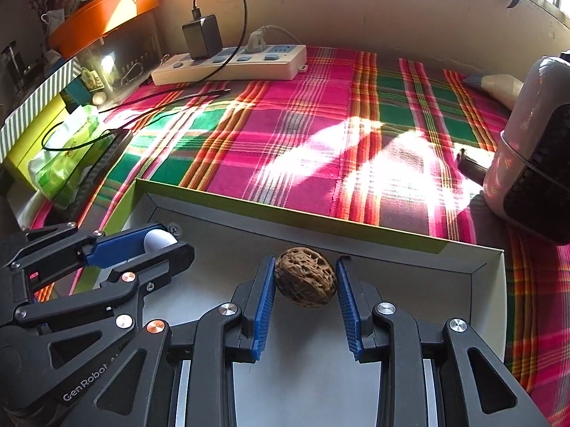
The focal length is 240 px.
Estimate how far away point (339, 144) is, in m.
0.20
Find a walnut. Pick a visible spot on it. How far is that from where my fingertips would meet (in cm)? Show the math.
Where the fingertips would meet: at (305, 268), depth ~ 12.9 cm
Walnut: at (304, 276), depth ~ 10.1 cm
Forward = object depth - fingertip depth = 10.1 - 12.9 = -2.8 cm
Right of the fingertips ~ -0.1 cm
Down from the fingertips ~ -0.5 cm
Distance = sqrt(forward**2 + right**2 + down**2) = sqrt((-2.8)**2 + (-0.1)**2 + (-0.5)**2) = 2.8 cm
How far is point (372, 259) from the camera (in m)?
0.14
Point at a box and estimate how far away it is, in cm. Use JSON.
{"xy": [306, 395], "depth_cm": 9.6}
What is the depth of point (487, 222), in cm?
14.6
